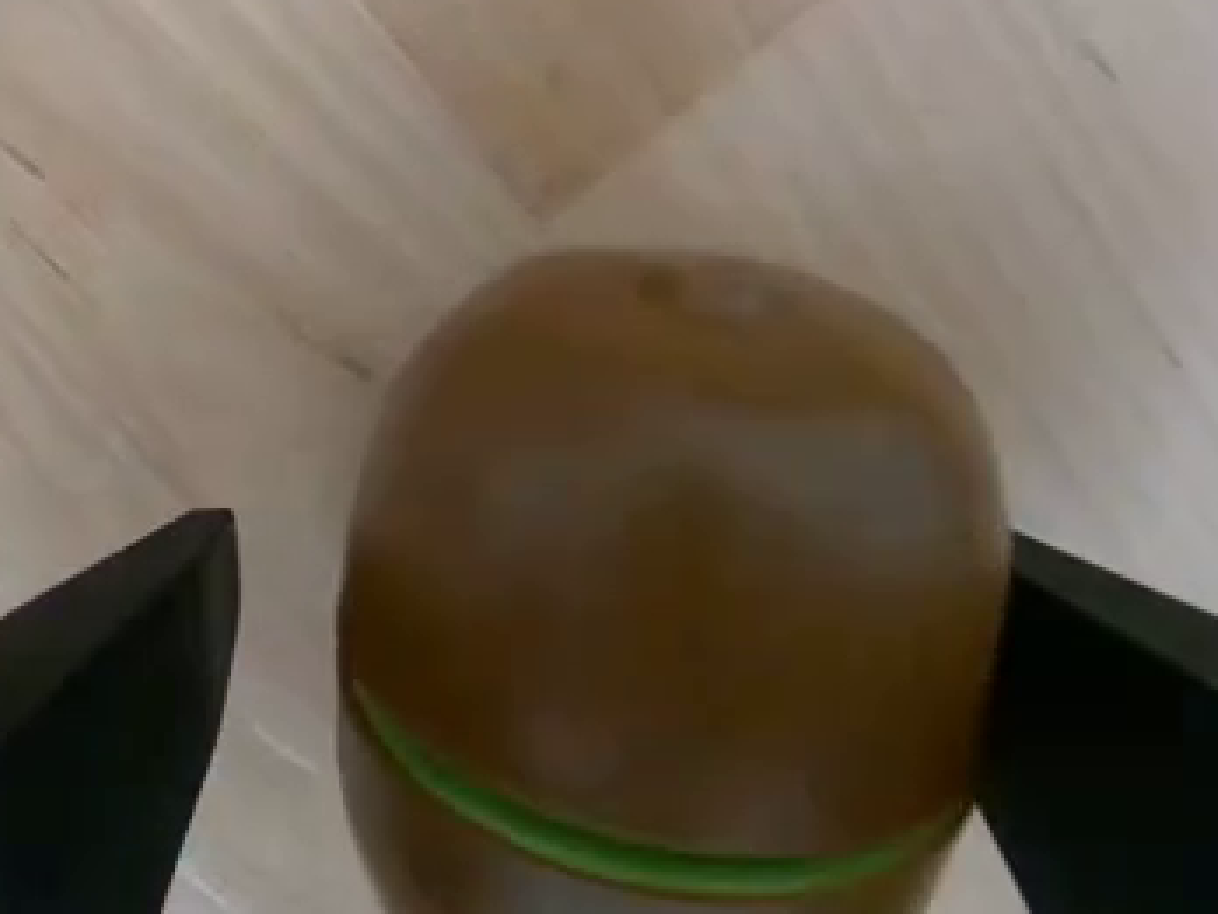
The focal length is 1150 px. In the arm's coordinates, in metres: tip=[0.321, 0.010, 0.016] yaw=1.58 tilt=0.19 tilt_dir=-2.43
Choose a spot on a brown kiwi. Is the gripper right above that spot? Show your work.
Brown kiwi: at (670, 614)
Spot straight below the gripper: (576, 557)
Error right in the image: about 0.007 m
Error up in the image: about 0.005 m (measured parallel to the ground, though from here the point appears below the landing spot)
Image right, in the arm's axes = (cos(yaw), sin(yaw)) = (cos(1.58), sin(1.58)) = (-0.009, 1.000)
Image up, in the arm's axes = (-sin(yaw), cos(yaw)) = (-1.000, -0.009)
Move = error right * image right + error up * image up = 0.007 * (-0.009, 1.000) + 0.005 * (-1.000, -0.009) = (-0.005, 0.007) m
New position = tip + move = (0.321, 0.010) + (-0.005, 0.007) = (0.316, 0.017) m
Length of the move = sqrt((-0.005)^2 + 0.007^2) = 0.009 m
Lined up (within 0.02 m)? 0.009 < 0.02, so yes
